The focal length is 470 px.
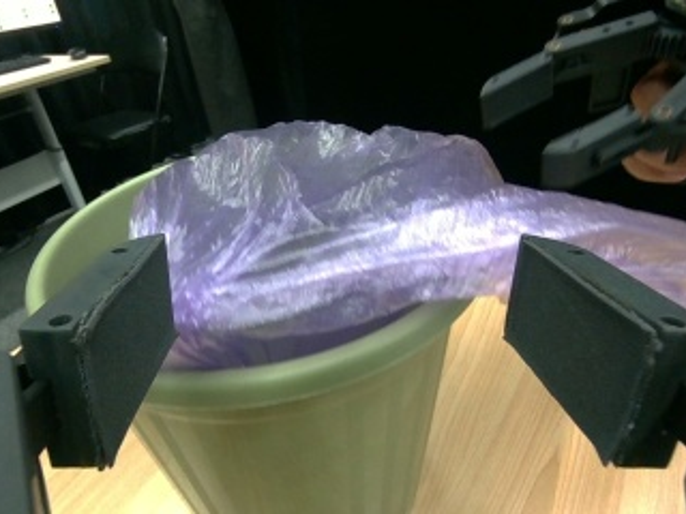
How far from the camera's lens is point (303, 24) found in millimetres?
1356

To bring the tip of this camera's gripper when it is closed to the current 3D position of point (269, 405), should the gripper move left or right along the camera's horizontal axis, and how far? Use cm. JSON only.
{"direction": "left", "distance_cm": 2.5}

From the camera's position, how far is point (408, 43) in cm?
114.0

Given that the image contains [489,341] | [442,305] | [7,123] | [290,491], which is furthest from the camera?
[7,123]

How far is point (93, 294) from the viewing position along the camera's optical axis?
0.242 feet

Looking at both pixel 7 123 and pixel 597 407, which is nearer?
pixel 597 407

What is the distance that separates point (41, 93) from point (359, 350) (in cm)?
228.9

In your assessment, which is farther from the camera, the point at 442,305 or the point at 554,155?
the point at 554,155

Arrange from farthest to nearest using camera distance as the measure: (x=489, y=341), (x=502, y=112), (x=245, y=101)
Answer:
(x=245, y=101), (x=489, y=341), (x=502, y=112)

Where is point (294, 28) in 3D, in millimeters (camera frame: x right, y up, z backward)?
(-147, 687, -1388)

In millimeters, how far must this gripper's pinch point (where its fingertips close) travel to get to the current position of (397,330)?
48

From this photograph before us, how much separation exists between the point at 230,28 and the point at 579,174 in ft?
4.82

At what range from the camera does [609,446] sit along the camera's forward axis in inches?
2.97

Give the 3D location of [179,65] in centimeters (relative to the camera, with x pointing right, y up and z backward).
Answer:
(-84.1, 98.2, -231.2)

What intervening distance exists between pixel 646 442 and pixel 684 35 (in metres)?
0.24

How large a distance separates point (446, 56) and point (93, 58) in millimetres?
1228

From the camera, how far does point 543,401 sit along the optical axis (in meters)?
0.36

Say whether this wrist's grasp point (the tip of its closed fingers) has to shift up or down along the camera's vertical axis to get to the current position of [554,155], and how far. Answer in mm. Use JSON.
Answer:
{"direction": "up", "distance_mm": 53}

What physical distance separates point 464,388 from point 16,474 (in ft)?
1.21

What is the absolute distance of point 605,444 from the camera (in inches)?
3.00

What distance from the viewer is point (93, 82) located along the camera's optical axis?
6.771 feet

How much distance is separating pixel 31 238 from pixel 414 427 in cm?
229.7

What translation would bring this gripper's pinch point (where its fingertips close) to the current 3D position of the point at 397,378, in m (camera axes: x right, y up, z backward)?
(0.020, -0.039, -0.066)

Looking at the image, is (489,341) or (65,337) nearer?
(65,337)

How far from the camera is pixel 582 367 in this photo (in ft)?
0.27

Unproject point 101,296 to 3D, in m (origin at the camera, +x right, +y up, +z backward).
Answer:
(-0.039, -0.006, -0.072)

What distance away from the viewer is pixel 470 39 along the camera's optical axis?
40.07 inches
